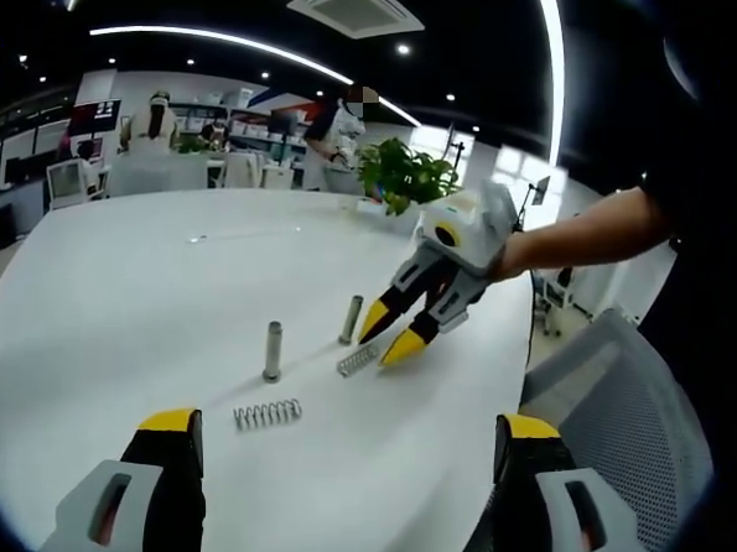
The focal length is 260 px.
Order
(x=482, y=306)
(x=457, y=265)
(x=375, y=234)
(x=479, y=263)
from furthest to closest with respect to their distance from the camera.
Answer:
(x=375, y=234) → (x=482, y=306) → (x=457, y=265) → (x=479, y=263)

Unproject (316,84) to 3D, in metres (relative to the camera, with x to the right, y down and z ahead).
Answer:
(-1.001, -3.980, 4.273)

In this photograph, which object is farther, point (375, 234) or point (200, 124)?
point (200, 124)

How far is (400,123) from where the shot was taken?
5057 millimetres

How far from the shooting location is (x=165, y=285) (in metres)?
0.273

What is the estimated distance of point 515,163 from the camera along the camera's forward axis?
4.077m

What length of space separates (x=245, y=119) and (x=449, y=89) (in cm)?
367.3

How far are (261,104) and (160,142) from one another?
3.477m

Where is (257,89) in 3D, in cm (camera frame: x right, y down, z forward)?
(-207.4, -367.1, 378.4)

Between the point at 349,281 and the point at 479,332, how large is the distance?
0.764 ft

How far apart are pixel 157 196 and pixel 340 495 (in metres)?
1.014

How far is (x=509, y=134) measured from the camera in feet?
12.346

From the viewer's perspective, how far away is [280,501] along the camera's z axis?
0.110m

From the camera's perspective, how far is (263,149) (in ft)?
13.747

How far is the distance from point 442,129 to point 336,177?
4.309m

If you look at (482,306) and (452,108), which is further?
(452,108)

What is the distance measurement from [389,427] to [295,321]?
6.45 inches

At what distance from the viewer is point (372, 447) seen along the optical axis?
0.171 m

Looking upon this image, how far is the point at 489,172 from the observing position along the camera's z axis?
173.37 inches

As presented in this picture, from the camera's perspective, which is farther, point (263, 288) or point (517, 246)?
point (263, 288)

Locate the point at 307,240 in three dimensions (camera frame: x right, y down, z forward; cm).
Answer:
(-13.5, -8.0, 57.4)

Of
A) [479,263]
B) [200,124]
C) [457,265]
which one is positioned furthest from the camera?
[200,124]

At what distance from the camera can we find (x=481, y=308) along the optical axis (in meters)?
0.487
